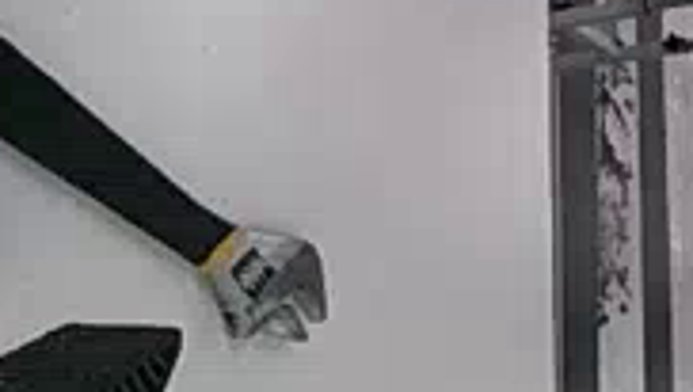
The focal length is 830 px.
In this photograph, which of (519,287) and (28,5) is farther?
(519,287)

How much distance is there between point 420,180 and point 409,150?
19 mm

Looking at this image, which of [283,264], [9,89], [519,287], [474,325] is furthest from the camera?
[519,287]

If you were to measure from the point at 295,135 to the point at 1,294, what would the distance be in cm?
14.5

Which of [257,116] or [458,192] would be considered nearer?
[257,116]

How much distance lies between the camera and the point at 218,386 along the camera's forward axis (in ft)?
1.121

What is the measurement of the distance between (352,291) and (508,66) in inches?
8.44

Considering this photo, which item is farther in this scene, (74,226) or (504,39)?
(504,39)

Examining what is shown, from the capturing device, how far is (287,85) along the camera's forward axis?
14.83 inches

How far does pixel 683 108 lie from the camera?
3.425 meters

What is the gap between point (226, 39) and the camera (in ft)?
1.146

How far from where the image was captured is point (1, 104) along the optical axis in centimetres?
26.5

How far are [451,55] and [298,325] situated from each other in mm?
203

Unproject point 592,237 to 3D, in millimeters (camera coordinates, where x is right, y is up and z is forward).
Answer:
(772, -133, 2544)

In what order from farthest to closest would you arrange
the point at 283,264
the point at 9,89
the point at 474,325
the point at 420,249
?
the point at 474,325
the point at 420,249
the point at 283,264
the point at 9,89

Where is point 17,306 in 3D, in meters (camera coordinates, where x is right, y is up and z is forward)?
(-0.100, -0.033, 0.278)

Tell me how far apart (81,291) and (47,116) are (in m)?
0.060

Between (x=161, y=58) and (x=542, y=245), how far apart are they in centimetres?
32.7

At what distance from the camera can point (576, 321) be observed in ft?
7.934

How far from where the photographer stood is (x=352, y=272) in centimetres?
40.7

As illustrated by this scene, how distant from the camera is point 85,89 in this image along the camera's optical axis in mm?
298

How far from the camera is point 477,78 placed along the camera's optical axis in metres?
0.509

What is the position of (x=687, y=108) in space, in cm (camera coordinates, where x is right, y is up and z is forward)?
(150.3, 37.9, 346.1)
